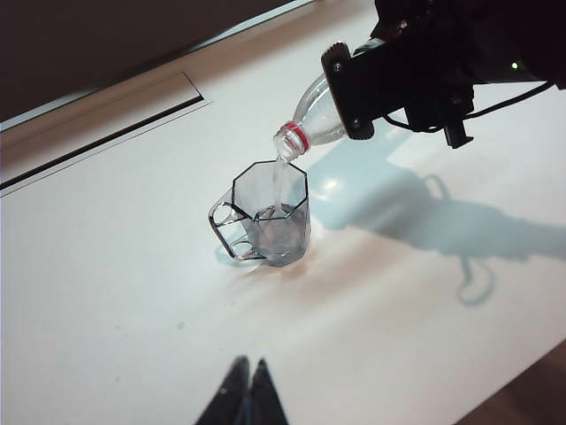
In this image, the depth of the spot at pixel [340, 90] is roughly 315 millimetres.
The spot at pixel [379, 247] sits 466 millimetres from the camera.
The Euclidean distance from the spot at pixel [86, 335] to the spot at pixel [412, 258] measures 371 millimetres.
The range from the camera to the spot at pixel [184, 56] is 739 millimetres.
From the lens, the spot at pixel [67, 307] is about 466 millimetres away.
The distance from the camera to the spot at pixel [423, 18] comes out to 299 millimetres.
